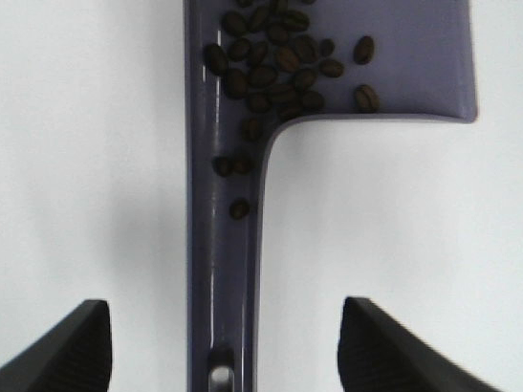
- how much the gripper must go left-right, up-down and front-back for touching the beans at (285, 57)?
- 2.6 cm to the right / 6.2 cm up / 9.6 cm forward
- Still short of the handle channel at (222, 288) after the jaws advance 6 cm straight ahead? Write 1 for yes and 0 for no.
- 1
